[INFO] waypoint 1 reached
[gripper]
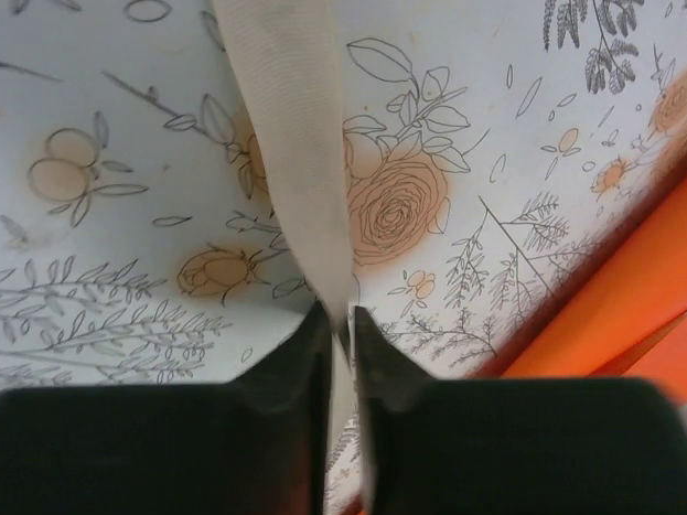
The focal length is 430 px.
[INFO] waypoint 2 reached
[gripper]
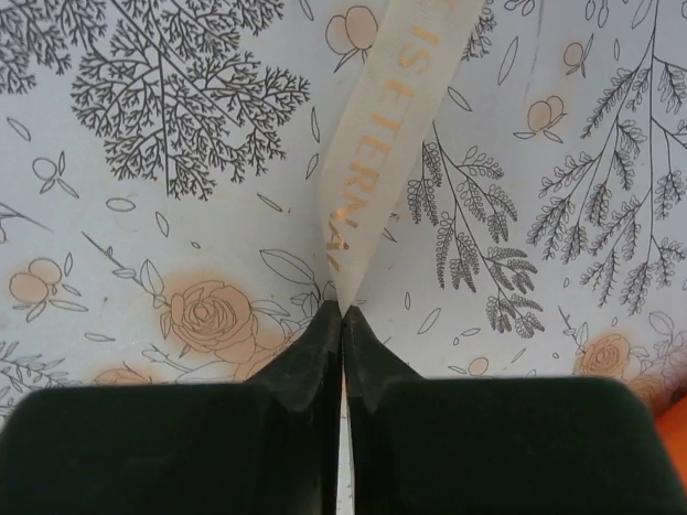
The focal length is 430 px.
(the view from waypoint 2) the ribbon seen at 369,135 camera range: 0.131 m
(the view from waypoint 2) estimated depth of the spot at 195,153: 0.121 m
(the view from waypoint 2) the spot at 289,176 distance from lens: 0.130 m
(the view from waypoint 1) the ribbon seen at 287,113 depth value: 0.100 m
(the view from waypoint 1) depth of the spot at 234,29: 0.085 m
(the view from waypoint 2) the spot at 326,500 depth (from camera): 0.076 m
